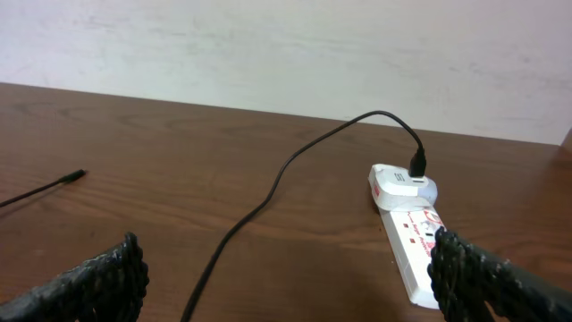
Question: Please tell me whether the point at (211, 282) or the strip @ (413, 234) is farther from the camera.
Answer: strip @ (413, 234)

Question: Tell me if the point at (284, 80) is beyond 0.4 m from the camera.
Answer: Yes

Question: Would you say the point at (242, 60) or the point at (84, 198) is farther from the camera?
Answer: point at (242, 60)

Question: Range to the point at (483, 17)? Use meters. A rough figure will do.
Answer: 0.50

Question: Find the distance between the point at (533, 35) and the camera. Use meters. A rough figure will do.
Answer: 0.51

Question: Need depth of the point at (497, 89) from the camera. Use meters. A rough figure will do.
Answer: 0.57

